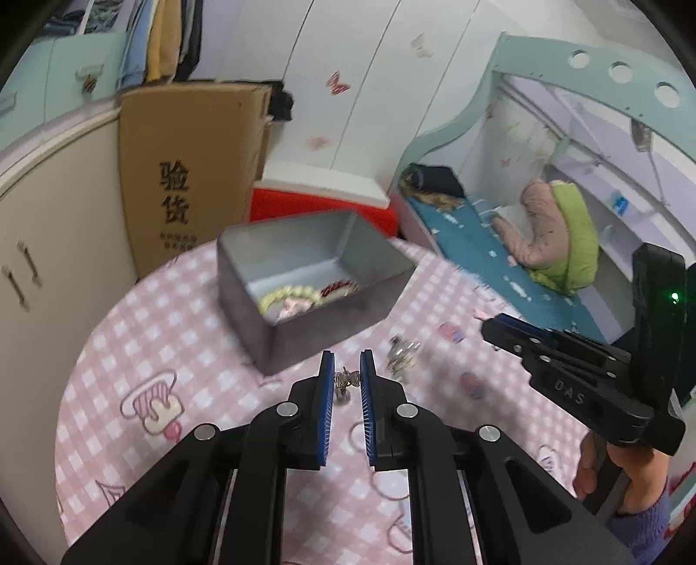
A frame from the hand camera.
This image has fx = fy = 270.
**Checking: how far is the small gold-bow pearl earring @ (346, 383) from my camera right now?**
12.8 centimetres

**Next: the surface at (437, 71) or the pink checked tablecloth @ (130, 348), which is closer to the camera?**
the pink checked tablecloth @ (130, 348)

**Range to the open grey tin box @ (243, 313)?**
17.1 centimetres

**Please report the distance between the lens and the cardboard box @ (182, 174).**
63.6 centimetres

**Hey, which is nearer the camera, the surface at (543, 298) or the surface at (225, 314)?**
the surface at (225, 314)

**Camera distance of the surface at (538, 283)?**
121.1 centimetres

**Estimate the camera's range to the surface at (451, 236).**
118.0 centimetres

